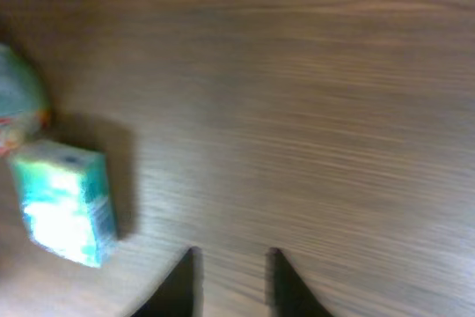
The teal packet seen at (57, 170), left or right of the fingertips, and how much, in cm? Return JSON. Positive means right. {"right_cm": -10}
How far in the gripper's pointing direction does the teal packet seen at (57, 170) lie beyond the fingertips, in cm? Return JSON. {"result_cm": 7}
